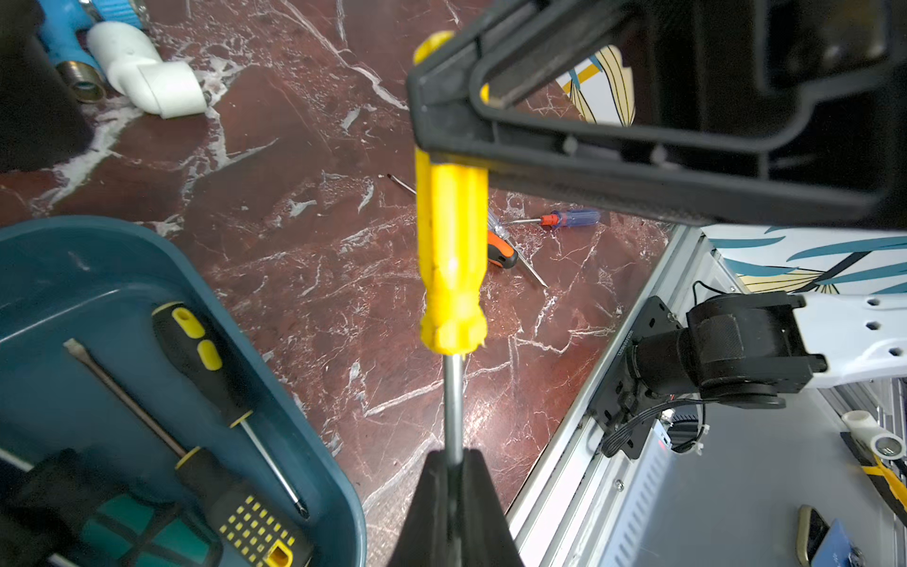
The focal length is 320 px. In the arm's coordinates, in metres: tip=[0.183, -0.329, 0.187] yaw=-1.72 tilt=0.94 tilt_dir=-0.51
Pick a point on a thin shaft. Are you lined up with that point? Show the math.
Thin shaft: at (247, 428)
Spot straight below the gripper: (354, 438)
Error right in the image ≈ -0.070 m
Error up in the image ≈ 0.008 m
Image right, in the arm's axes = (cos(yaw), sin(yaw)) = (cos(-1.72), sin(-1.72)) = (-0.149, -0.989)
Image up, in the arm's axes = (-sin(yaw), cos(yaw)) = (0.989, -0.149)
Move = error right · image right + error up · image up = -0.070 · (-0.149, -0.989) + 0.008 · (0.989, -0.149) = (0.018, 0.068) m
Goal = tip + move = (0.183, -0.329) + (0.018, 0.068) = (0.201, -0.261) m
Length of the move = √(0.018² + 0.068²) = 0.070 m
Lined up (within 0.02 m)? 0.070 ≥ 0.02, so no
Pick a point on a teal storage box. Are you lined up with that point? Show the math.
Teal storage box: at (89, 274)
Spot straight below the gripper: (354, 438)
Error right in the image ≈ -0.167 m
Error up in the image ≈ 0.087 m
Image right, in the arm's axes = (cos(yaw), sin(yaw)) = (cos(-1.72), sin(-1.72)) = (-0.149, -0.989)
Image up, in the arm's axes = (-sin(yaw), cos(yaw)) = (0.989, -0.149)
Move = error right · image right + error up · image up = -0.167 · (-0.149, -0.989) + 0.087 · (0.989, -0.149) = (0.111, 0.152) m
Goal = tip + move = (0.183, -0.329) + (0.111, 0.152) = (0.294, -0.177) m
Length of the move = √(0.111² + 0.152²) = 0.188 m
Lined up (within 0.02 m)? 0.188 ≥ 0.02, so no
